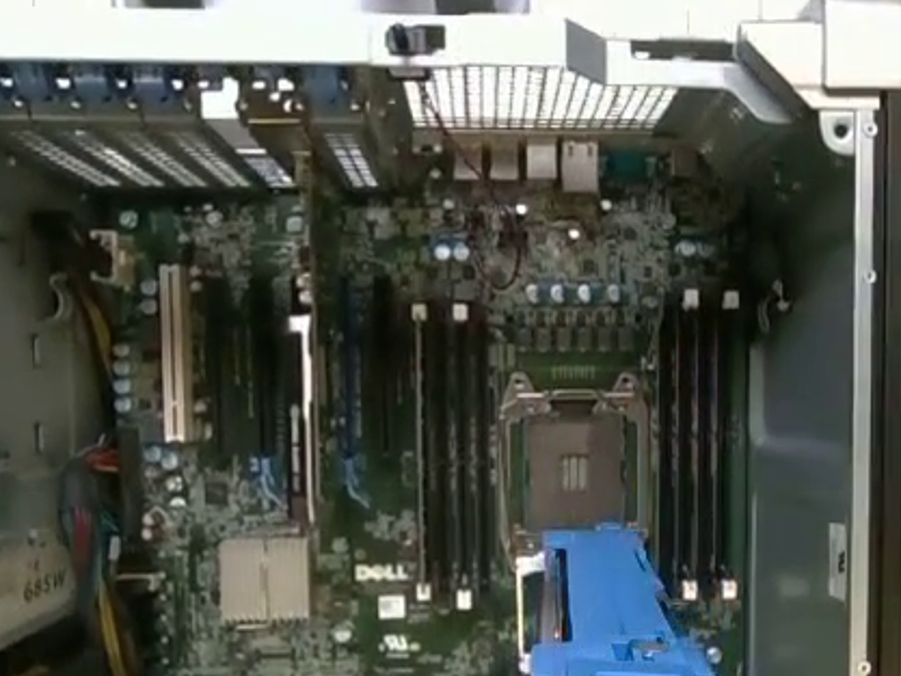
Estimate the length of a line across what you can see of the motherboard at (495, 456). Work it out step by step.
Physical size ≈ 31.7 cm
Edges: (122, 481), (743, 440)
Size in pixels = √((743 − 122)² + (481 − 440)²) = 622 px
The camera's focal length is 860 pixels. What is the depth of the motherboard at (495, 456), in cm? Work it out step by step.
Depth = focal length × physical size / size in pixels = 860 × 31.7 / 622 = 43.8 cm
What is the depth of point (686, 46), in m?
0.302
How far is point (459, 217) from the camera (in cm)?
43.4
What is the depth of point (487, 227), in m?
0.435
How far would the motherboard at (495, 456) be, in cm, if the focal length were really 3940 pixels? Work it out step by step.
Depth = focal length × physical size / size in pixels = 3940 × 31.7 / 622 = 200.8 cm
